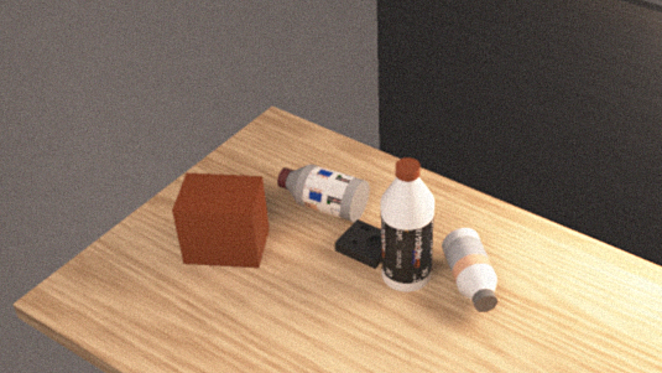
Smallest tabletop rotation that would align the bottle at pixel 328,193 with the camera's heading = 60 deg
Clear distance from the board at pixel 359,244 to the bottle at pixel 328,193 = 0.005 meters
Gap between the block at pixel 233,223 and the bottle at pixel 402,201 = 0.165 meters
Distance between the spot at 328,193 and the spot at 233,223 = 0.152 meters
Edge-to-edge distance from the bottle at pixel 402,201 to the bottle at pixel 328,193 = 0.081 meters
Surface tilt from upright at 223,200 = 90 deg
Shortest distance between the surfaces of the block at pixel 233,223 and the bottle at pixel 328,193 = 0.050 meters
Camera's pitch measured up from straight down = 50 deg
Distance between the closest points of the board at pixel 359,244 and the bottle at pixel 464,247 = 0.066 meters
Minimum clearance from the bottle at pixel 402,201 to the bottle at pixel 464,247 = 0.019 meters
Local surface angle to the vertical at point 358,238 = 88 deg
